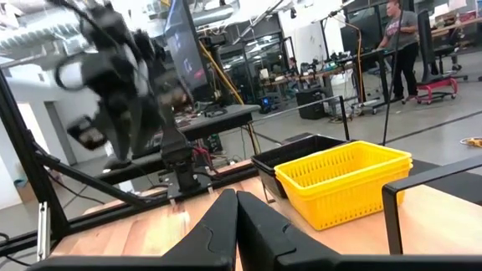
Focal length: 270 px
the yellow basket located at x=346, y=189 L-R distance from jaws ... 18.0 centimeters right
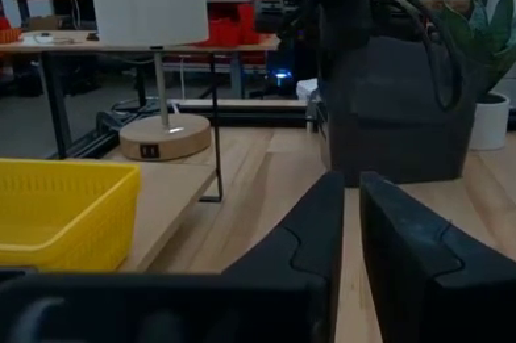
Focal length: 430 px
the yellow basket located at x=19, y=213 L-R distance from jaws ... 25.9 centimeters left
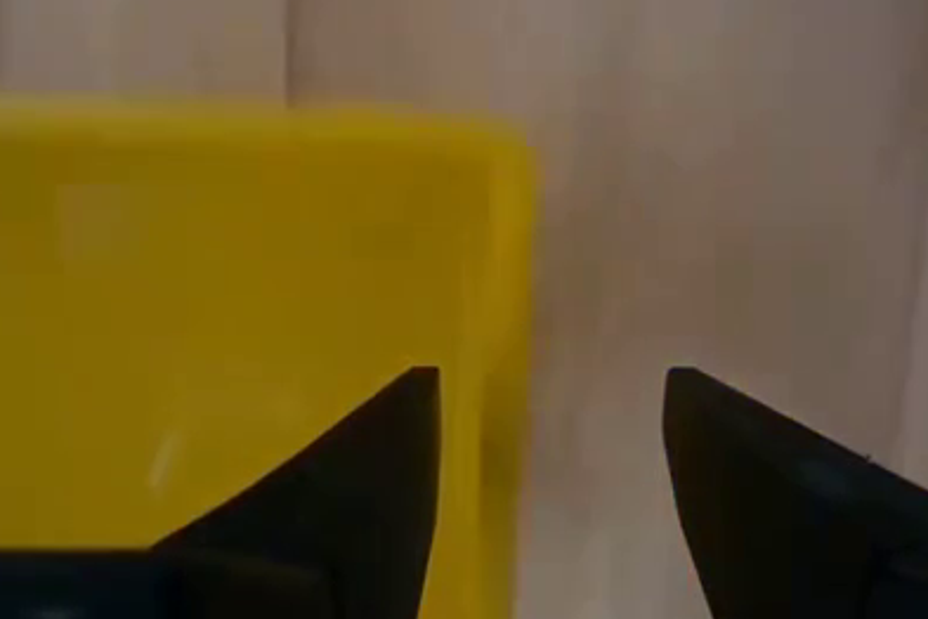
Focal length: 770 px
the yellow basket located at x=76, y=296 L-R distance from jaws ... 10.5 centimeters left
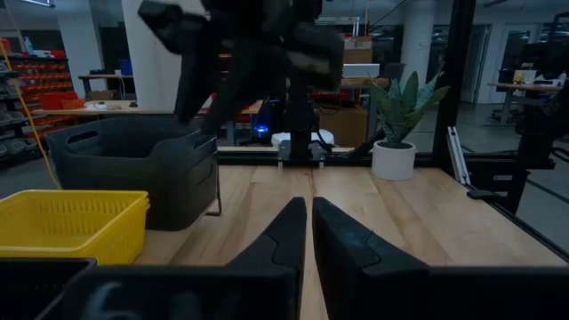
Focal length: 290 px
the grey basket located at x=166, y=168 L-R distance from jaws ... 16.6 centimeters left
